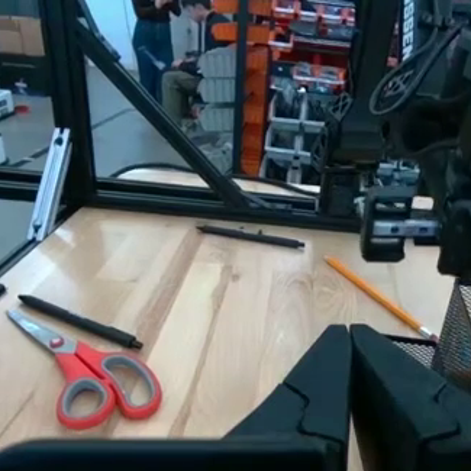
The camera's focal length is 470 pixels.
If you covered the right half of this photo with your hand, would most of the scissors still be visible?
yes

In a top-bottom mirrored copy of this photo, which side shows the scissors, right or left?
left

